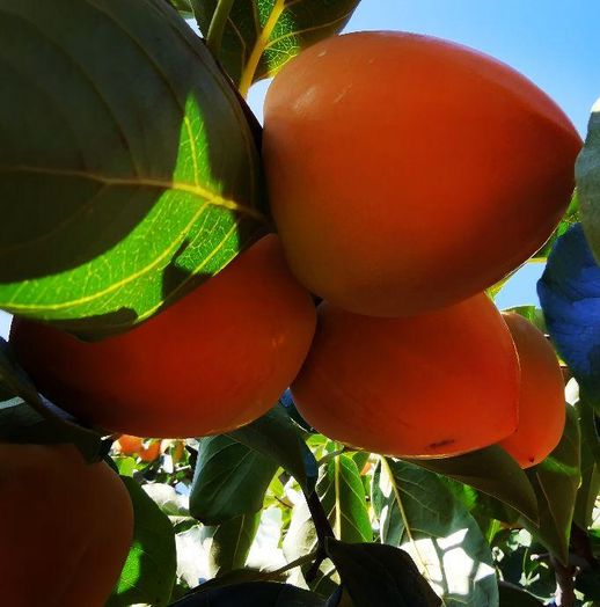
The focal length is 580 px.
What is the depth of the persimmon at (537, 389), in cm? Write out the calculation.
Edge pixels: (524, 317), (524, 468)
Actual span ≈ 5.4 cm
Span in the image = 468 - 317 = 151 px
Distance from the camera = focal length · actual span / span in the image = 580 · 5.4 / 151 = 20.7 cm
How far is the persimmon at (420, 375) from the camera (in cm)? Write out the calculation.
Edge pixels: (291, 385), (520, 384)
Actual span ≈ 6.5 cm
Span in the image = √((520 - 291)² + (385 - 384)²) = 229 px
Distance from the camera = focal length · actual span / span in the image = 580 · 6.5 / 229 = 16.5 cm
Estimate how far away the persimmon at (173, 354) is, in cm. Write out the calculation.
Edge pixels: (42, 393), (314, 304)
Actual span ≈ 7.0 cm
Span in the image = √((314 - 42)² + (393 - 304)²) = 286 px
Distance from the camera = focal length · actual span / span in the image = 580 · 7.0 / 286 = 14.2 cm
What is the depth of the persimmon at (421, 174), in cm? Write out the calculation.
Edge pixels: (262, 140), (582, 140)
Actual span ≈ 6.9 cm
Span in the image = 582 - 262 = 320 px
Distance from the camera = focal length · actual span / span in the image = 580 · 6.9 / 320 = 12.5 cm
